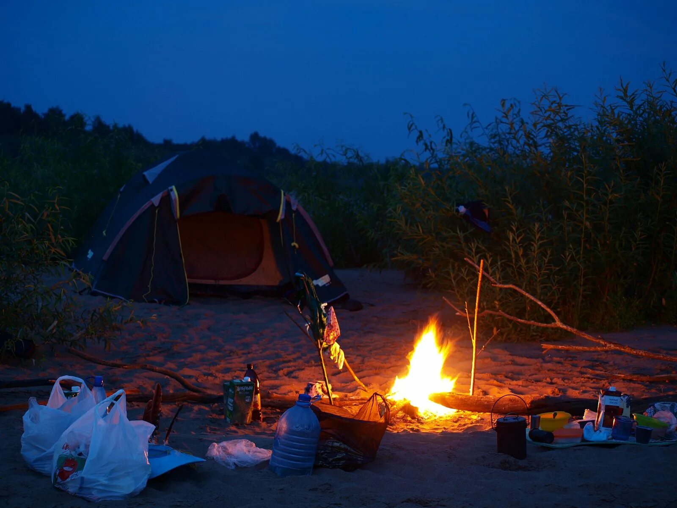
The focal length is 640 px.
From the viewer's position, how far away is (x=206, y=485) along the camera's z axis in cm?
276

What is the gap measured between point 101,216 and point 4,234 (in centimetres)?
476

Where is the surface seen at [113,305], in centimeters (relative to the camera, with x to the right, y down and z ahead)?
(-192, 44, 550)

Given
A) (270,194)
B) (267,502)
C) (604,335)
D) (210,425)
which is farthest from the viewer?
(270,194)

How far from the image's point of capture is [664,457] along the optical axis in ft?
10.5

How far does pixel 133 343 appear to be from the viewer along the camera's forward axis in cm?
607

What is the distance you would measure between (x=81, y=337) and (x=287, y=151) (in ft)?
108

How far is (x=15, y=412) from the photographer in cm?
380

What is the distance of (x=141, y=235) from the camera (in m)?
7.96

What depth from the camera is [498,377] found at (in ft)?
16.7

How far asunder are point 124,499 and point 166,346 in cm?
358

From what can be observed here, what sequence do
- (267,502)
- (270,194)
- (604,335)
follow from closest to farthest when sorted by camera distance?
(267,502)
(604,335)
(270,194)

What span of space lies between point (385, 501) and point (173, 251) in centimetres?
584

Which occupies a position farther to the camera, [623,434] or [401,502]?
[623,434]

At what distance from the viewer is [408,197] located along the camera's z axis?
7.26 metres

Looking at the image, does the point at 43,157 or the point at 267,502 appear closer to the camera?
the point at 267,502

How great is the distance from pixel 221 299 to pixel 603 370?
4957 millimetres

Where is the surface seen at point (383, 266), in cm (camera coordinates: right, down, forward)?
(76, 22, 1089)

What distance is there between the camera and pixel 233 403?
3.91 metres

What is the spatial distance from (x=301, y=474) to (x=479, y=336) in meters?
3.98

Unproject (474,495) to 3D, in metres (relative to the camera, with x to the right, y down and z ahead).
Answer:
(0.59, 1.05, 2.79)

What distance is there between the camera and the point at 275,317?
7500 mm

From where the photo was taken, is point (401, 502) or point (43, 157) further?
point (43, 157)
